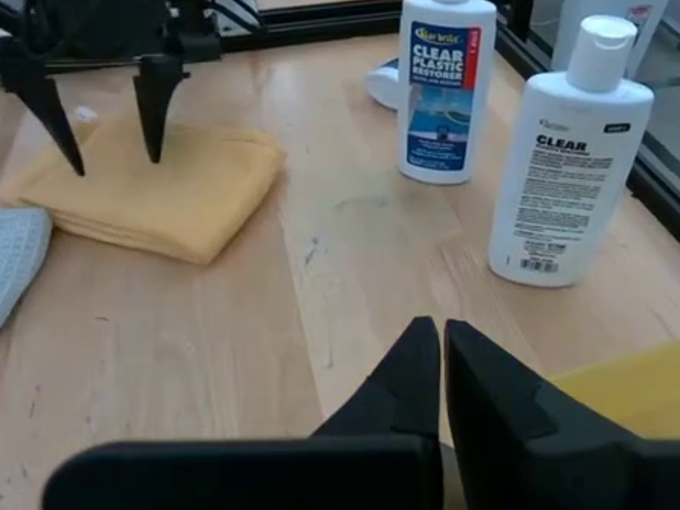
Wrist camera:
Operator: How much farther from the viewer is pixel <28, 264> than pixel <119, 15>, in cm?
Robot: 5.4 cm
Operator: i need the depth for pixel <661, 324>
In cm, please.
Robot: 31.5 cm
Operator: how far between pixel <387, 284> and pixel <248, 87>
In cm, please.
Robot: 32.8 cm
Operator: How far into the scene is pixel <248, 87>, counting from the camera, in cm?
Robot: 56.8 cm
Operator: What's the camera depth reading for pixel <401, 314>, in cm?
Robot: 33.8 cm
Operator: How far is pixel <211, 298> from me, looking through this camera, in cm?
Robot: 36.2 cm
Operator: What's the distance from my viewpoint to pixel <387, 284>, in cm?
Robot: 35.8 cm
